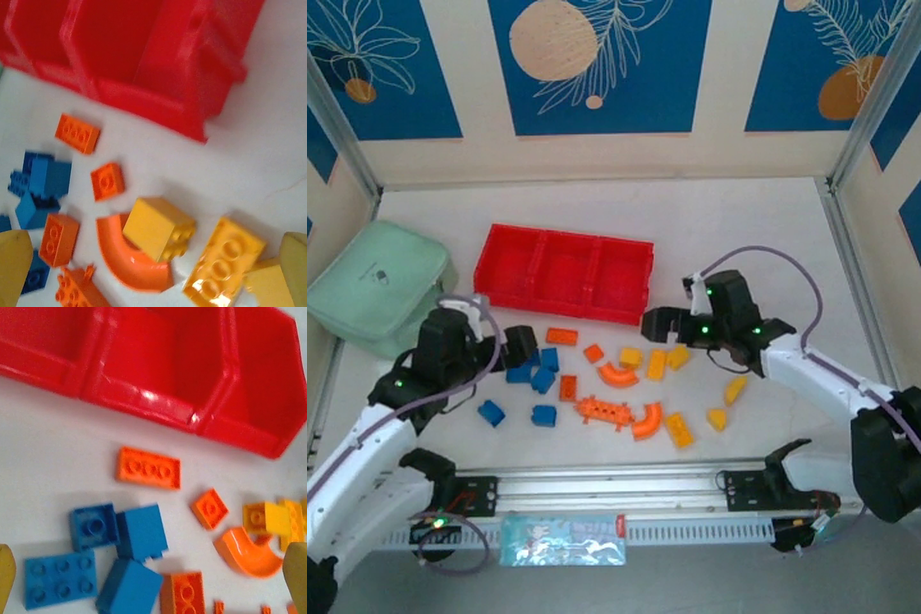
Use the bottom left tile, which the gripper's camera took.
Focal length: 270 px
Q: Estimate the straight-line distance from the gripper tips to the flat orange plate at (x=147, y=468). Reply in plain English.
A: The distance separating the flat orange plate at (x=147, y=468) from the fingertips is 166 millimetres.
